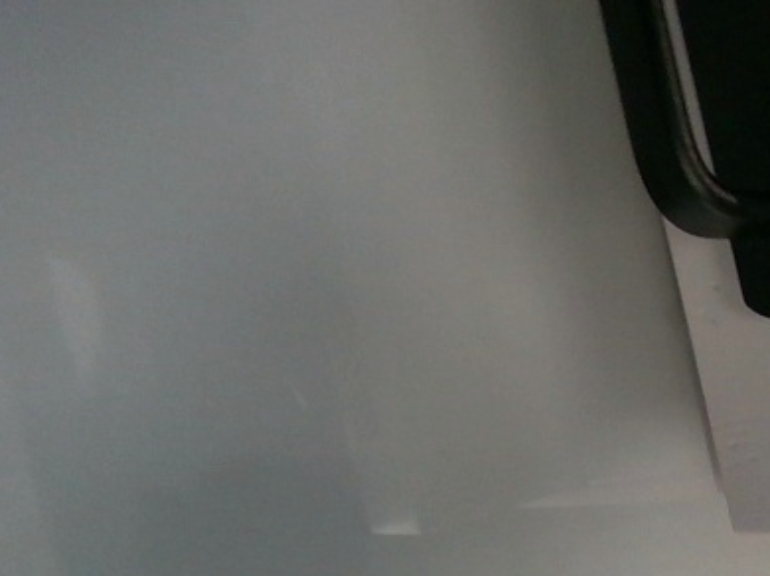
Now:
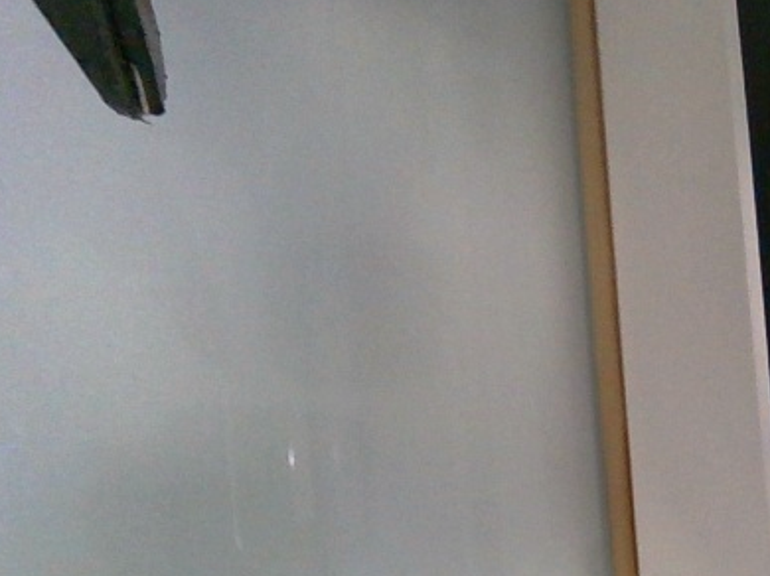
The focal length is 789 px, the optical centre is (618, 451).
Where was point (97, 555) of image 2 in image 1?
[397, 316]
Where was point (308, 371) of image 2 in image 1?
[495, 210]
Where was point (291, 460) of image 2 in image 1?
[492, 266]
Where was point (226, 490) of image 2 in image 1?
[459, 282]
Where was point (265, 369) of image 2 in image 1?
[471, 208]
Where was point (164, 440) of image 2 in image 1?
[423, 250]
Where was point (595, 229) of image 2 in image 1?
hidden
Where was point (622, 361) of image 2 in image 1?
hidden
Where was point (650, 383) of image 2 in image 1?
hidden
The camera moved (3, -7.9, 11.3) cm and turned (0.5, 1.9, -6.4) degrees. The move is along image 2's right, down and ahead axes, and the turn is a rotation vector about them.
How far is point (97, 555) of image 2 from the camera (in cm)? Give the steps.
Same point in image 1: (397, 316)
Lens distortion: small
Without the rotation = (397, 316) rotated by (-0.5, -1.9, 6.4) degrees = (385, 296)
Parallax in x = 385 - 97 = 288 px
Pixels from centre = 385 - 618 = -233 px
Depth = (focal length · move right - pixels from centre · move ahead) / parallax = (789 · 3 - (-233) · 11.3) / 288 = (2367 - (-2632.9)) / 288 = 4999.9 / 288 = 17.4 cm
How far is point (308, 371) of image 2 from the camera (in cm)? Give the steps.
Same point in image 1: (495, 210)
Lens distortion: small
Without the rotation = (495, 210) rotated by (-0.5, -1.9, 6.4) degrees = (496, 203)
Parallax in x = 496 - 308 = 188 px
Pixels from centre = 496 - 618 = -122 px
Depth = (focal length · move right - pixels from centre · move ahead) / parallax = (789 · 3 - (-122) · 11.3) / 188 = (2367 - (-1378.6)) / 188 = 3745.6 / 188 = 19.9 cm
